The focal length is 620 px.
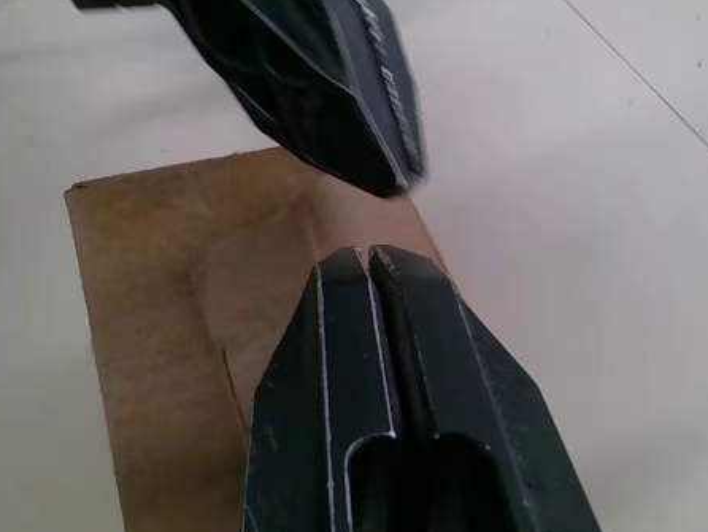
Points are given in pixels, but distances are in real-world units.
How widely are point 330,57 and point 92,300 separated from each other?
0.062 meters

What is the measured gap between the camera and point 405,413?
0.065 meters

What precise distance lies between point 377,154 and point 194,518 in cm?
6.4

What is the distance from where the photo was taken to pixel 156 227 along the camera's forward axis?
0.391ft

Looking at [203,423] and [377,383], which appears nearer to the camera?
[377,383]

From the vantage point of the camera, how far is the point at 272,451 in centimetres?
6.0

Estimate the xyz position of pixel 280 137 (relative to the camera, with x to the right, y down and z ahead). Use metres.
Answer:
(-0.014, -0.023, 0.112)

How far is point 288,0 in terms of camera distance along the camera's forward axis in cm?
10.0

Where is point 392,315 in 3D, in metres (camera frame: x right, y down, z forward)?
(0.005, 0.006, 0.078)

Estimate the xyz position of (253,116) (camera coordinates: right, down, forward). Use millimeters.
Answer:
(-19, -28, 115)

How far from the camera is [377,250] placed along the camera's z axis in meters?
0.101

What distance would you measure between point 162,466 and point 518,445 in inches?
2.47

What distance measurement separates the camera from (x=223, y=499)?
96 mm

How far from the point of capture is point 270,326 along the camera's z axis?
0.352 ft

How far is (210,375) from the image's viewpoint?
0.107 metres

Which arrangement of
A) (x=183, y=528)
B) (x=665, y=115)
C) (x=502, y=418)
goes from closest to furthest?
1. (x=502, y=418)
2. (x=183, y=528)
3. (x=665, y=115)

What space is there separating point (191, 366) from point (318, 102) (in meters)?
0.050

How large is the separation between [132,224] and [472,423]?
83mm

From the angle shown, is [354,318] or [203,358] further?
[203,358]

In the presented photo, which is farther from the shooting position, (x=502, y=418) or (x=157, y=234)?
(x=157, y=234)

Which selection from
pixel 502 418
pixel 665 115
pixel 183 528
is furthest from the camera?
pixel 665 115

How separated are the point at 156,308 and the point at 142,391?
0.015m

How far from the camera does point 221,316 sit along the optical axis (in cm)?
11.0
